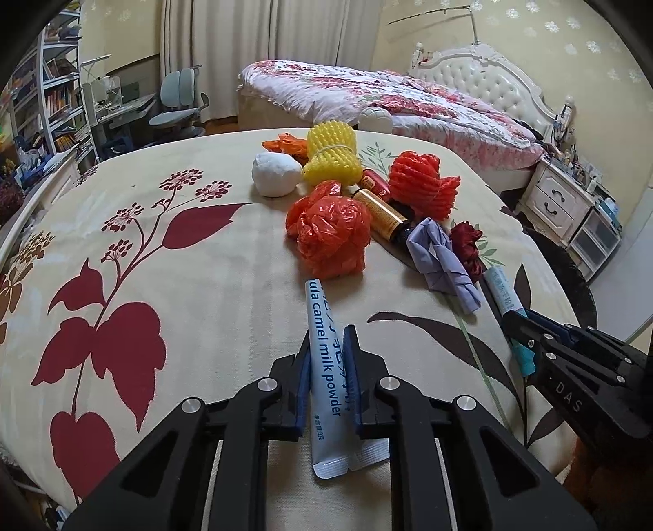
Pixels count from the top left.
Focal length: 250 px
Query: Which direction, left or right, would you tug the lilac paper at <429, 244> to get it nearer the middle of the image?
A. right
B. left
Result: B
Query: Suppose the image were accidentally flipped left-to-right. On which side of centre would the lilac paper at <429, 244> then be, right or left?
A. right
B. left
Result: B
